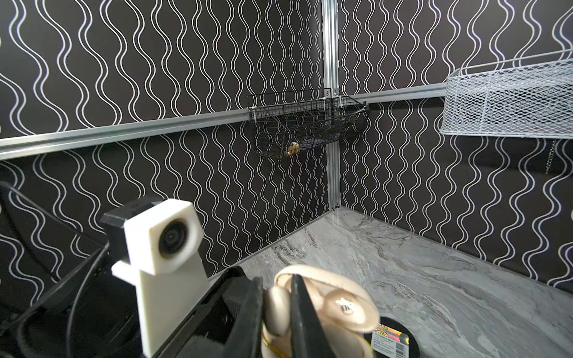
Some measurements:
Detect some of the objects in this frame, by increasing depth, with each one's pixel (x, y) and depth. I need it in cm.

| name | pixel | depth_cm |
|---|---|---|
| small gold object | [294, 148] | 53.8 |
| black wire basket | [288, 123] | 67.2 |

